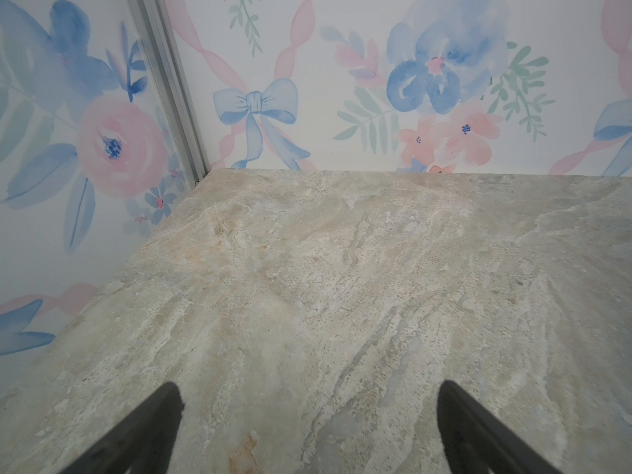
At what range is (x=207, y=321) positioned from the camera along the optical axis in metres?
0.24

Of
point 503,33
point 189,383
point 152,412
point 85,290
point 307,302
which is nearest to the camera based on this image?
point 152,412

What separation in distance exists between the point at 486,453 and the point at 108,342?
274 millimetres

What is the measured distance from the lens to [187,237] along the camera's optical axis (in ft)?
1.09

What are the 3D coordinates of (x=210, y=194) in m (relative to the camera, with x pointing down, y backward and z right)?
(-0.062, -0.412, -0.165)

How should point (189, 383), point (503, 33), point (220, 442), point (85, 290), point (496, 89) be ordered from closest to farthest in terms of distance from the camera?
point (220, 442) < point (189, 383) < point (85, 290) < point (503, 33) < point (496, 89)

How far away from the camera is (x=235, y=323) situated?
23.4 cm

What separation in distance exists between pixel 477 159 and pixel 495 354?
32.8cm

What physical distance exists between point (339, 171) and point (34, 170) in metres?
0.38

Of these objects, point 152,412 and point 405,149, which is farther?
point 405,149

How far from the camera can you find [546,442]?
162mm

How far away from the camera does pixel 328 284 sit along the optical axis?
0.27 m

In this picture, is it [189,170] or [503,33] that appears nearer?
[503,33]

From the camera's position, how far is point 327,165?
1.560 feet

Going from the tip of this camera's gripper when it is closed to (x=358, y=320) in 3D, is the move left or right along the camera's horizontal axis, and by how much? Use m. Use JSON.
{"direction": "right", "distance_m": 0.040}

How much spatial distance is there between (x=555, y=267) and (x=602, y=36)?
0.29m

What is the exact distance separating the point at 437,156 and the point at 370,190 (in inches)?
5.42

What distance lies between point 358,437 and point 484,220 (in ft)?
0.93

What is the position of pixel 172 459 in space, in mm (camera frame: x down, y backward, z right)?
(129, -160, -89)

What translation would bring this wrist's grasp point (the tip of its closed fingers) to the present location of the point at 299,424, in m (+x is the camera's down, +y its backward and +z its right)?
(0.063, -0.080, -0.008)

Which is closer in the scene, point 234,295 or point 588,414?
point 588,414

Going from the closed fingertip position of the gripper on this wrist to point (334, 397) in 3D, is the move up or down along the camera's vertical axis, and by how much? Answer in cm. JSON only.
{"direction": "down", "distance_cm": 5.3}

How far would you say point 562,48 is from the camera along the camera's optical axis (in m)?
0.35

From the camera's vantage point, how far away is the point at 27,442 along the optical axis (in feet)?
0.56

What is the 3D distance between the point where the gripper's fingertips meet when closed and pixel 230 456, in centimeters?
11.2

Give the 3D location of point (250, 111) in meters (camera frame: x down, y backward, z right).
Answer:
(-0.196, -0.444, -0.110)

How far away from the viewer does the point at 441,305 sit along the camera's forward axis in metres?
0.24
